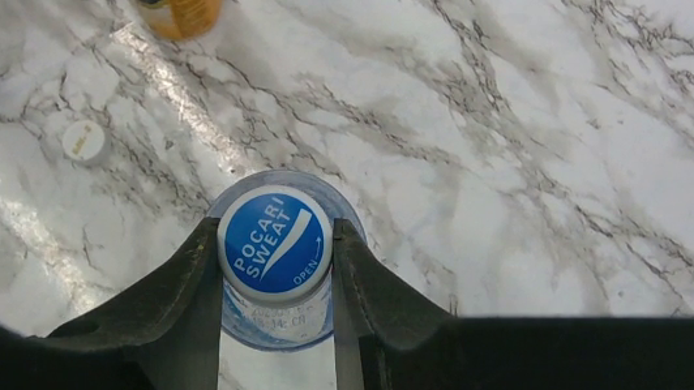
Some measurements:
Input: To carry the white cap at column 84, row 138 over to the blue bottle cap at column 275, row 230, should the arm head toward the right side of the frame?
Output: Yes.
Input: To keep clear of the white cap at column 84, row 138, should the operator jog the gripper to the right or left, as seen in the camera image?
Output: Right.
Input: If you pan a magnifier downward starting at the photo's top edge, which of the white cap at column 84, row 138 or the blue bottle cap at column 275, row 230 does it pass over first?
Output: The white cap.
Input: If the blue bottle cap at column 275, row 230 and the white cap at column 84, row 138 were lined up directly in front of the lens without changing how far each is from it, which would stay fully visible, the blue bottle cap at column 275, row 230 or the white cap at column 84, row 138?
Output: The blue bottle cap.
